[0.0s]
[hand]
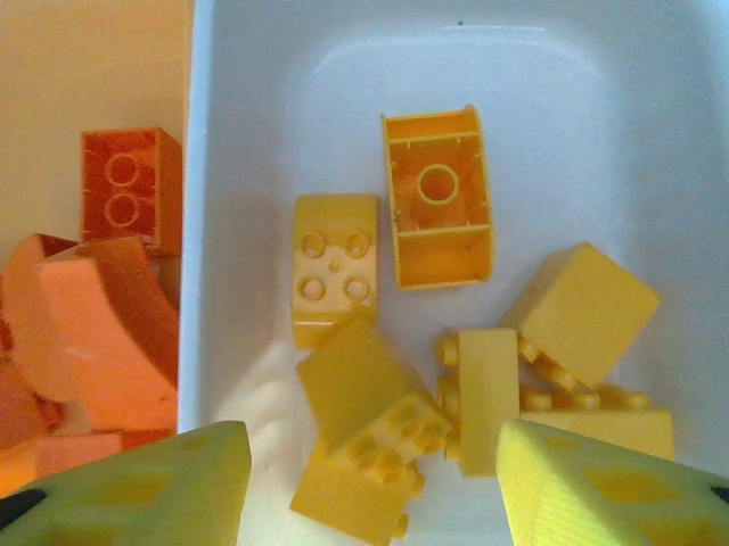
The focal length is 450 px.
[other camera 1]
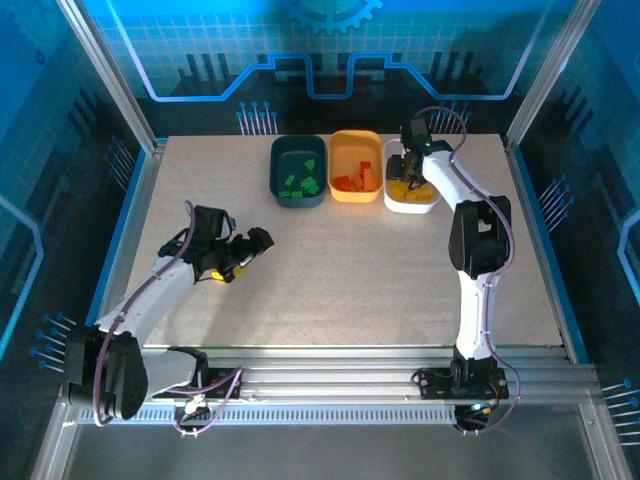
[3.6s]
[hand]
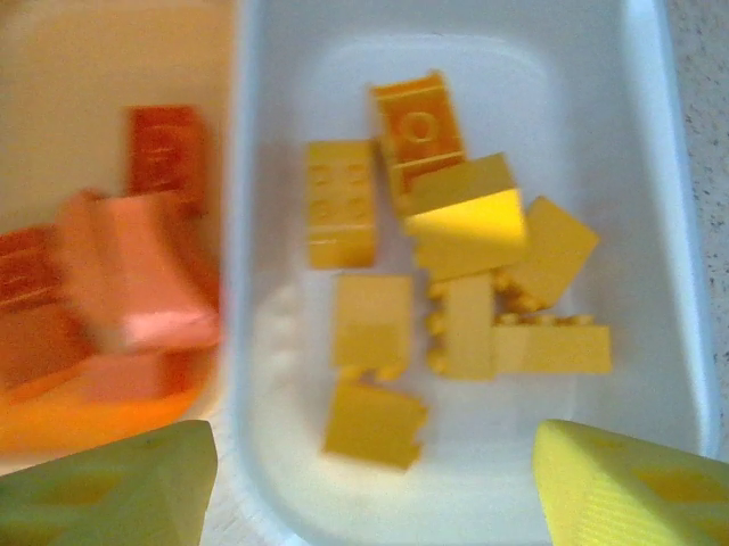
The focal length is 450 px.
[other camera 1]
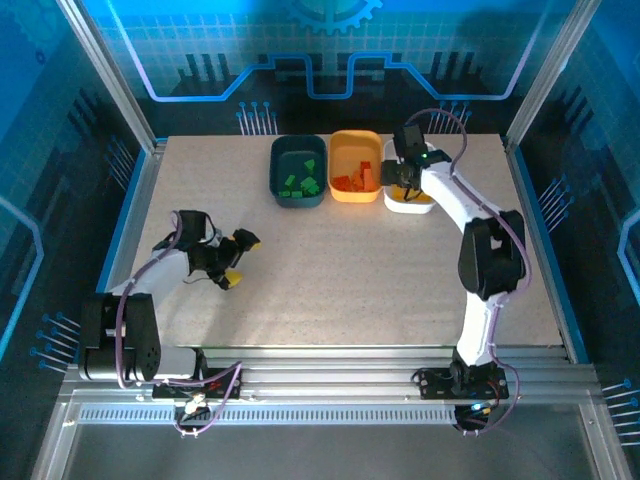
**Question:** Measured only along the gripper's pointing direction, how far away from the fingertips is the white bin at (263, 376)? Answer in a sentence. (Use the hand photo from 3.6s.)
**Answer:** I'd say 2.4 in.

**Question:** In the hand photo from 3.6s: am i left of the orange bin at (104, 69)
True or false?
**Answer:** False

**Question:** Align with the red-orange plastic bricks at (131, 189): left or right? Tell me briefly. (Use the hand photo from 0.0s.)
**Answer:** Left, judging by the image.

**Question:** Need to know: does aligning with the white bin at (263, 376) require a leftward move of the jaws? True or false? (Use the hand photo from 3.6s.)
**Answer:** True

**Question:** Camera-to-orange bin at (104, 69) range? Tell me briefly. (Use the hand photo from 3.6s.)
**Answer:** Close to 9.2 in.

